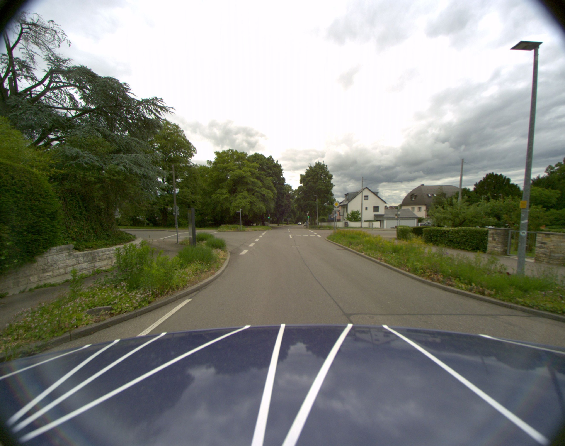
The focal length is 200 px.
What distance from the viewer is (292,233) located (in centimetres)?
2626

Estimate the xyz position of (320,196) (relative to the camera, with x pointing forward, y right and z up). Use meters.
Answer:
(39.33, 7.42, 5.67)

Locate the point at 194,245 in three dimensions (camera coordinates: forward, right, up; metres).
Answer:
(11.85, -5.31, -1.22)

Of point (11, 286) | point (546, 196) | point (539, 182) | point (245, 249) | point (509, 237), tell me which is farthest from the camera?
point (539, 182)

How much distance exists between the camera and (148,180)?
452 inches

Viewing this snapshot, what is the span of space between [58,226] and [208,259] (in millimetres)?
3855

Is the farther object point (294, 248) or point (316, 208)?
point (316, 208)

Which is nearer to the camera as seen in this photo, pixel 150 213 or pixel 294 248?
pixel 294 248

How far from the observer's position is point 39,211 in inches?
181

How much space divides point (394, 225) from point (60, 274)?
158 ft

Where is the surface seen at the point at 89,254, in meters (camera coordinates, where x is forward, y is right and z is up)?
(6.36, -6.23, -0.94)

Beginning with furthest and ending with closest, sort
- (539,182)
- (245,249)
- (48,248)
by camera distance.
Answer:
(539,182), (245,249), (48,248)

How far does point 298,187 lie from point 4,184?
2149 inches

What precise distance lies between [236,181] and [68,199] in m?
32.3

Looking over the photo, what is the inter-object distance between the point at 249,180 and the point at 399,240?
25777mm

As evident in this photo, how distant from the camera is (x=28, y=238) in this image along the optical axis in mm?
4329

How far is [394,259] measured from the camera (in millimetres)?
7547

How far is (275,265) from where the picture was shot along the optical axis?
26.0 feet

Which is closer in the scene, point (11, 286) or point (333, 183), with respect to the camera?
point (11, 286)

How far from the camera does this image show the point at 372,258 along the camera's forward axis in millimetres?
8437

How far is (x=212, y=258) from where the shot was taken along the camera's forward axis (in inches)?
304

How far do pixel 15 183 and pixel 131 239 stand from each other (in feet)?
26.1

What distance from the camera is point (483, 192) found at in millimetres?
43168
